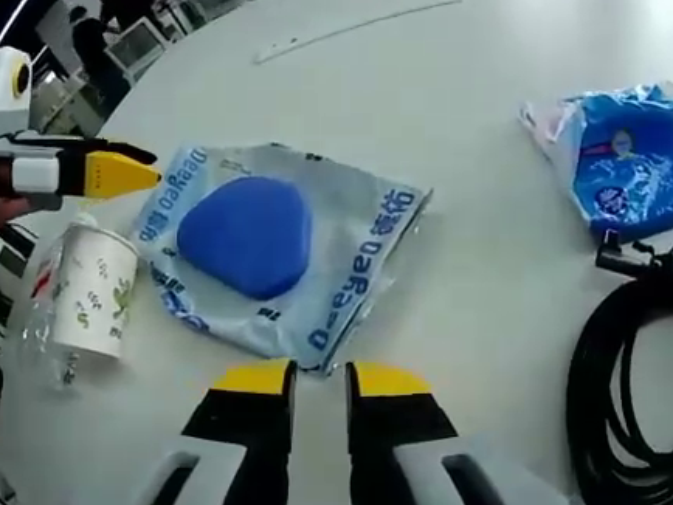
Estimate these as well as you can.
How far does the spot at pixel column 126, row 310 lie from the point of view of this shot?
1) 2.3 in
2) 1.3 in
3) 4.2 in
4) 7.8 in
4) 7.8 in
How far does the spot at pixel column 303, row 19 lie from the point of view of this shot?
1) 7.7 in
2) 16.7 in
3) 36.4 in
2) 16.7 in
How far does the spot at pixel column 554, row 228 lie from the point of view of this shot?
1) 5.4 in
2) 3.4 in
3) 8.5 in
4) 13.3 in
1) 5.4 in
